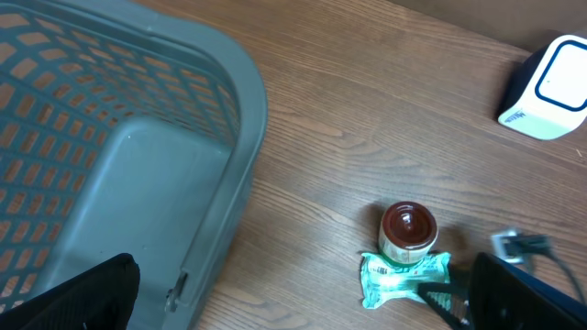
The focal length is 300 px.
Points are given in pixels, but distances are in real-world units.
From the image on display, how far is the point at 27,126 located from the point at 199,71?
0.24 meters

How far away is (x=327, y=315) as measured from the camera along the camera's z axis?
431mm

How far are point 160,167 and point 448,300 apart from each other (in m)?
0.45

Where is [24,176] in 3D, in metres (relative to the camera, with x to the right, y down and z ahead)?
(-0.307, 0.012, 0.336)

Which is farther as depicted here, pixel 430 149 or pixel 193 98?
pixel 430 149

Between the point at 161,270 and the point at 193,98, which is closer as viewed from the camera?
the point at 193,98

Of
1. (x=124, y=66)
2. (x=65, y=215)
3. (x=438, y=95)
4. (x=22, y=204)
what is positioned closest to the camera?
(x=124, y=66)

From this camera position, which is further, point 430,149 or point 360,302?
point 430,149

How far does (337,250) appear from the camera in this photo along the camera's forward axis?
44.7 centimetres

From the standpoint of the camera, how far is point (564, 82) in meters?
0.41

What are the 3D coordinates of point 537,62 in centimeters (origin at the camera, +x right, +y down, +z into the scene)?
(35.0, -14.8, 42.3)

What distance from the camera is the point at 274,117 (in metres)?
0.48

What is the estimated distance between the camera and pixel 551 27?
44.6 cm

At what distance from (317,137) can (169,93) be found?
23.8 centimetres

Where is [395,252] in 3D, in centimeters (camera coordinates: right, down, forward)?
(12.7, 10.8, 37.2)

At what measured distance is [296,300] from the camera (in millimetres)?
435

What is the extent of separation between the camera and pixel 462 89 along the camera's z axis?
0.49 meters

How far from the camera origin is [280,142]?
1.566 feet

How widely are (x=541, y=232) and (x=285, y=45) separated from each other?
49.9 cm

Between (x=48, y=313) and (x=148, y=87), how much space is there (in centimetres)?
29.9

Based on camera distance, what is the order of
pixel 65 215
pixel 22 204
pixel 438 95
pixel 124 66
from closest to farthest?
1. pixel 124 66
2. pixel 22 204
3. pixel 65 215
4. pixel 438 95

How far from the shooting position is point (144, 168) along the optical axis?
45.0cm

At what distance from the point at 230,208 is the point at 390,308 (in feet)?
1.16
